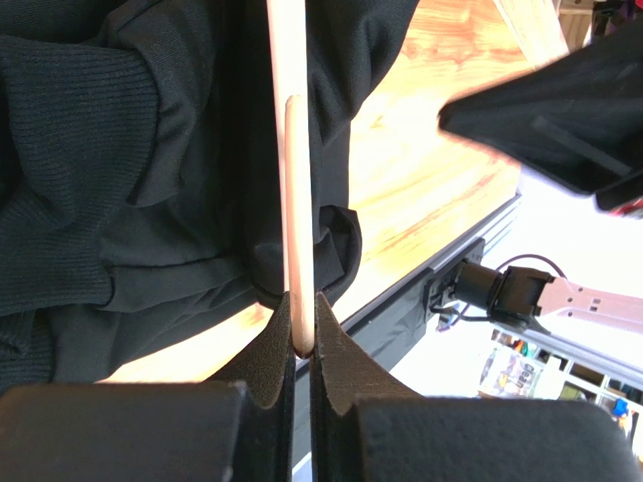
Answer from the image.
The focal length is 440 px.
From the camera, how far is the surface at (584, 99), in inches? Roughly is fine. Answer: Depth: 7 in.
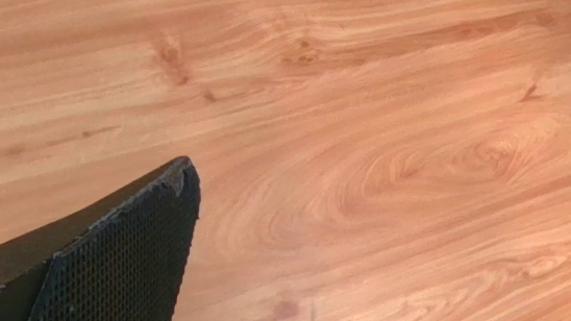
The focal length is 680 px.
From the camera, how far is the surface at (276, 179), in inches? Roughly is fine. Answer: Depth: 18 in.
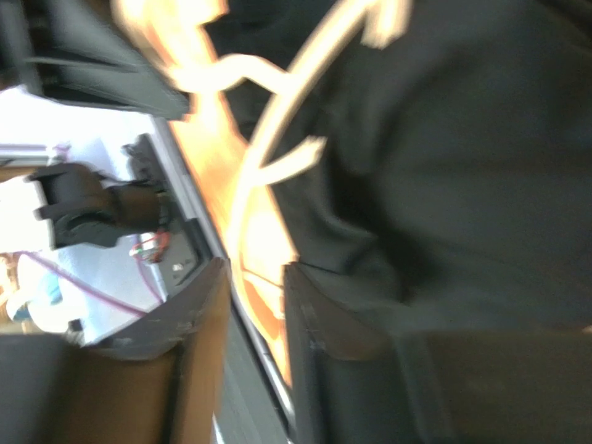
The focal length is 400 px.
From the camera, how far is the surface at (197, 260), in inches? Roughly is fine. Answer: Depth: 18 in.
